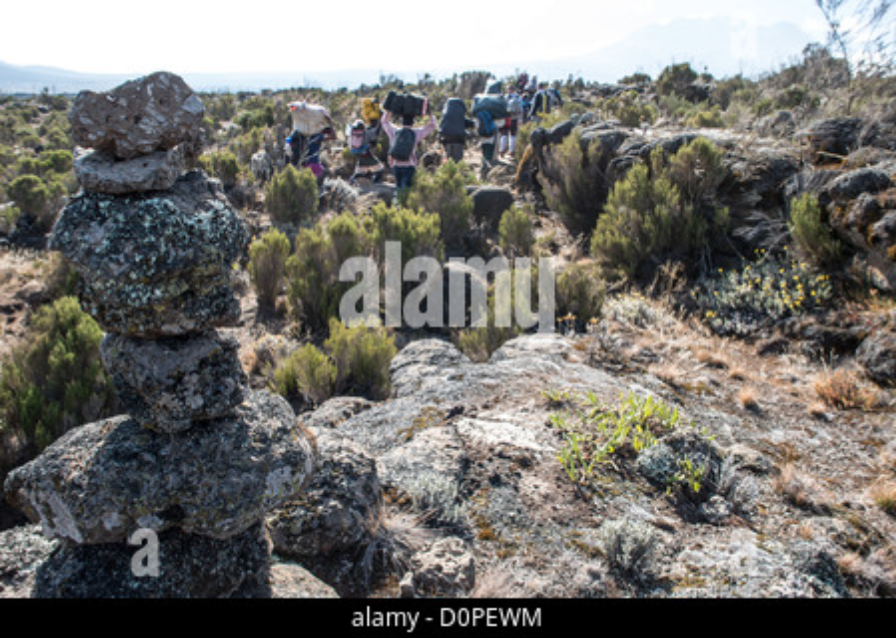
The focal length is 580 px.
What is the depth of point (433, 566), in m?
2.266
